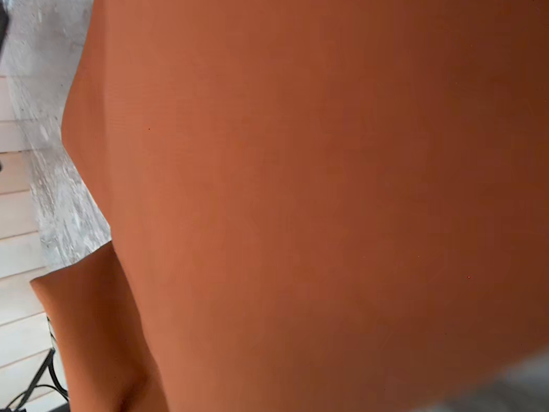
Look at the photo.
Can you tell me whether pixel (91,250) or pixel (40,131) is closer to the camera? pixel (91,250)
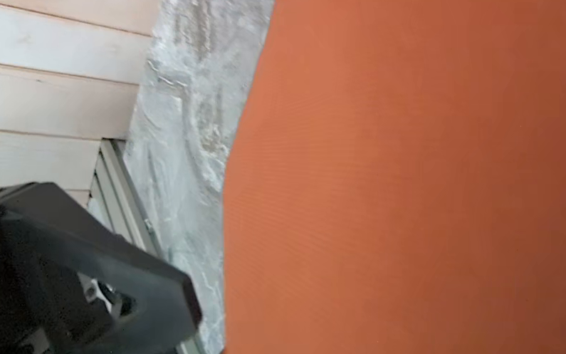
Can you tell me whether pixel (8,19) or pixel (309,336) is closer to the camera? pixel (309,336)
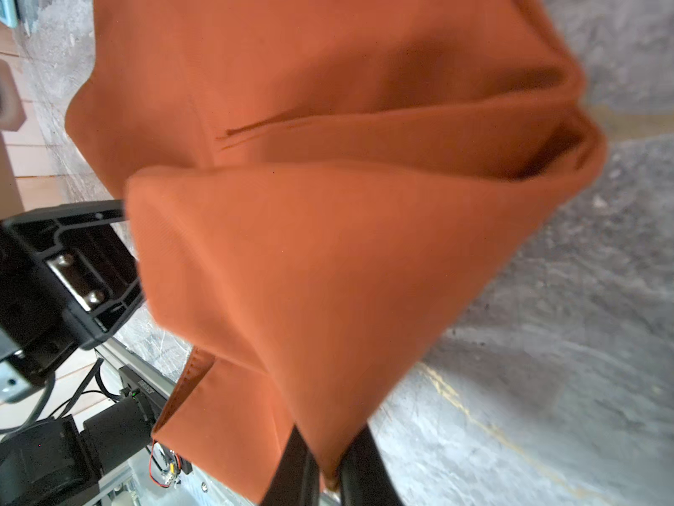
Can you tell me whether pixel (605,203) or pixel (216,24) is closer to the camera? pixel (605,203)
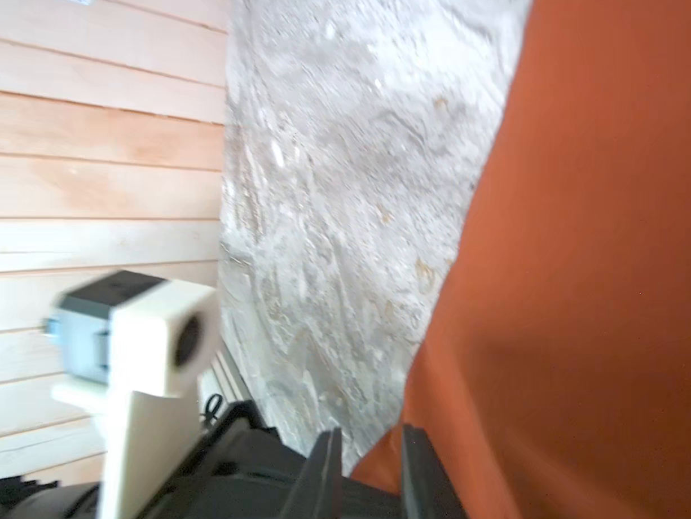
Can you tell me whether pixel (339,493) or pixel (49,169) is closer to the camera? pixel (339,493)
